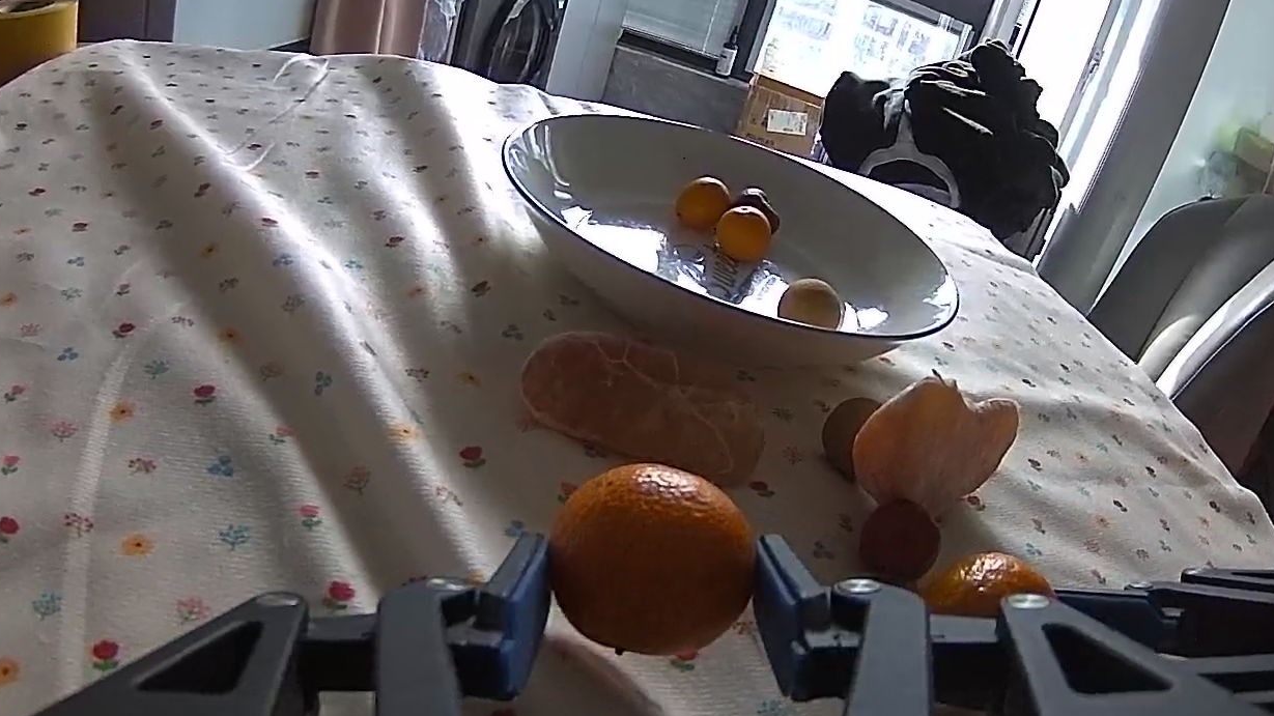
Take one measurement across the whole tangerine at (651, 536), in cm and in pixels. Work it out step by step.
Actual span ~ 3.5 cm
Opposite edges: (651, 464), (651, 655)
Span in pixels = 655 - 464 = 191 px
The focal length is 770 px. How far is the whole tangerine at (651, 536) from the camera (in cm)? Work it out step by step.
Distance = focal length * actual span / span in pixels = 770 * 3.5 / 191 = 14.1 cm
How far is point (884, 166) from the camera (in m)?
1.245
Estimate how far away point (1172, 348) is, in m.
1.014
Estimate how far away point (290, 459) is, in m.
0.184
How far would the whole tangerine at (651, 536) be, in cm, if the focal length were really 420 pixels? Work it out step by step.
Distance = focal length * actual span / span in pixels = 420 * 3.5 / 191 = 7.7 cm
